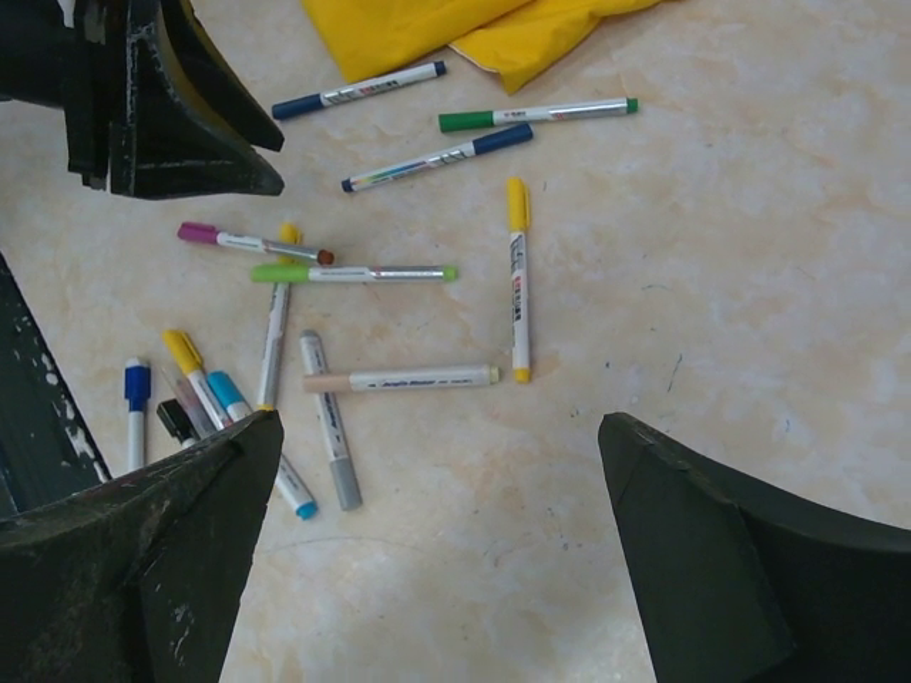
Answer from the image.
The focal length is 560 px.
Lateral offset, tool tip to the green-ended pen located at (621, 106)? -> For the green-ended pen located at (621, 106): 11.8 centimeters to the right.
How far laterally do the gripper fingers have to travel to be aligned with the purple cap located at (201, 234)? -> Roughly 18.5 centimeters to the left.
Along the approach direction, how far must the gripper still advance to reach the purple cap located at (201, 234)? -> Approximately 25.1 centimeters.
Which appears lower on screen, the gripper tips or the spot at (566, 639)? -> In the image, the spot at (566, 639) appears lower than the gripper tips.
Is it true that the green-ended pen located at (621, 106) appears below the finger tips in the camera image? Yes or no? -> No.
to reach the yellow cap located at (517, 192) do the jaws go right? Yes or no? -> yes
